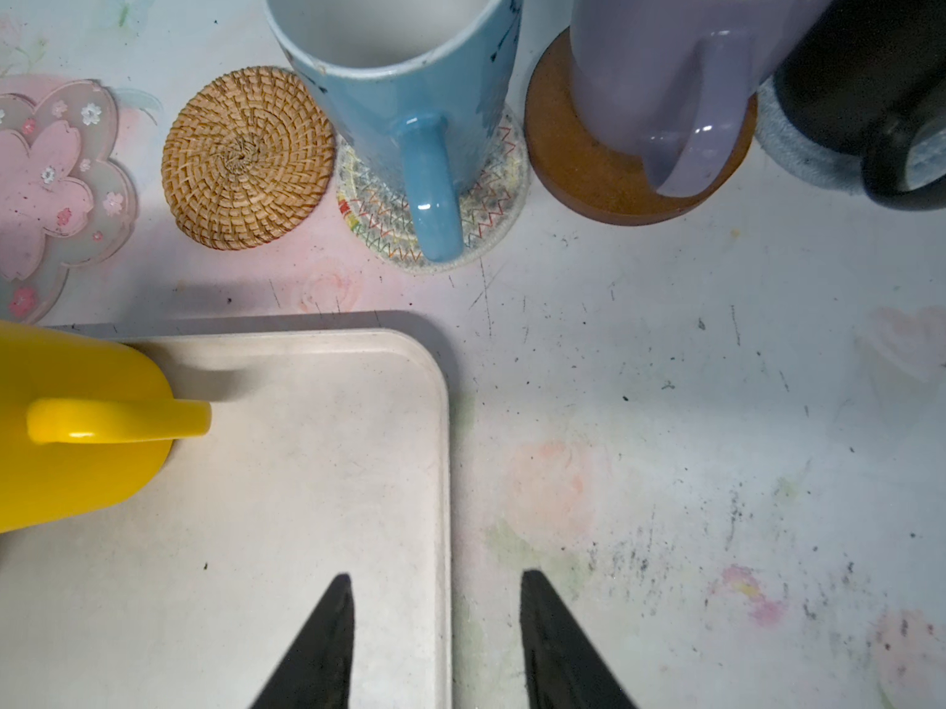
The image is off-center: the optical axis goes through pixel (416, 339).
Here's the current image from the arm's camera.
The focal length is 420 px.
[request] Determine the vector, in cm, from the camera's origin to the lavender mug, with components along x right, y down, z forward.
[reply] (8.1, -9.6, 13.5)
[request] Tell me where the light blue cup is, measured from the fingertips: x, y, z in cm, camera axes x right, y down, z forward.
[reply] (-1.0, -12.3, 3.2)
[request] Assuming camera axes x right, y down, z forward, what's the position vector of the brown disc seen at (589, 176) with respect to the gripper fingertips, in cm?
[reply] (8.0, -13.3, 11.4)
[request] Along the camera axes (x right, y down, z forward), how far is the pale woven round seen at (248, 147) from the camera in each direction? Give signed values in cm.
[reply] (-10.8, -11.5, 24.9)
